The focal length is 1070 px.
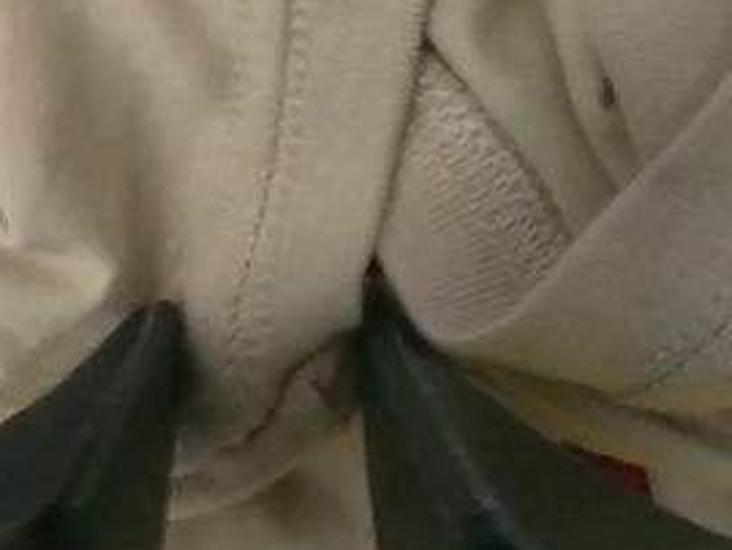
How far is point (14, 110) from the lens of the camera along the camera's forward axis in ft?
0.389

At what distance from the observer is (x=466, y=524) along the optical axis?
7.9cm

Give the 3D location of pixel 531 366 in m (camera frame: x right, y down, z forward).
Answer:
(0.017, 0.010, 0.116)

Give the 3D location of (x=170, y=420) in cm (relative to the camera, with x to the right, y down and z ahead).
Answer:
(-2.3, 1.7, 12.5)

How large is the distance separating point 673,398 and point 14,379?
77 millimetres

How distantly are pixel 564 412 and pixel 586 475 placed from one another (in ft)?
0.106

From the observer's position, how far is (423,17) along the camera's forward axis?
0.365 ft

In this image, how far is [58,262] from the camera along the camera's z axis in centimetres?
12.5

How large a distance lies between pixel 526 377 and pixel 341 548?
0.045 metres

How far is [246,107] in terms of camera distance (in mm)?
116

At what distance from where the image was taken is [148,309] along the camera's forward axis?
0.423 ft

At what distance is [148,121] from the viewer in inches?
4.77

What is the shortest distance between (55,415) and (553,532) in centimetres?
4.8

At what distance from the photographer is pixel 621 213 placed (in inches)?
4.21

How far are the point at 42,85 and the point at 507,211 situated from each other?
2.12 inches

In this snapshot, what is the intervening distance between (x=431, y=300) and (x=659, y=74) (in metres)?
0.033

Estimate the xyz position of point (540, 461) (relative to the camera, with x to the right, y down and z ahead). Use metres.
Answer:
(0.015, 0.016, 0.095)

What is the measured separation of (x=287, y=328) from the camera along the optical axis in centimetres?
12.2
